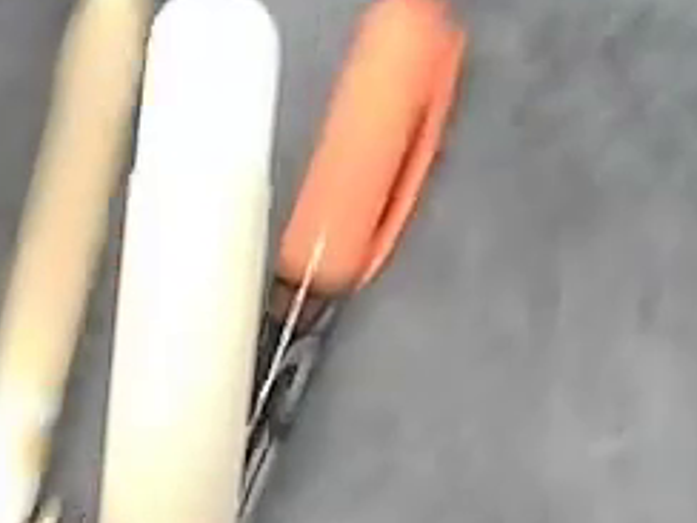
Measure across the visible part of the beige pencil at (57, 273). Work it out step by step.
Physical size ≈ 1.2 cm
Opposite edges: (10, 263), (93, 282)
Size in the image = √((93 - 10)² + (282 - 263)²) = 85 px
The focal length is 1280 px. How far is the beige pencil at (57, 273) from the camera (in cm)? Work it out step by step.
Distance from the camera = focal length × physical size / size in the image = 1280 × 1.2 / 85 = 18.1 cm
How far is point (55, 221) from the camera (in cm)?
18.3
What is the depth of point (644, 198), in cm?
19.0
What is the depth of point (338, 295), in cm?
18.8
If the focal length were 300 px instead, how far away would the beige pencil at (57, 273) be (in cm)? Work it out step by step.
Distance from the camera = focal length × physical size / size in the image = 300 × 1.2 / 85 = 4.2 cm
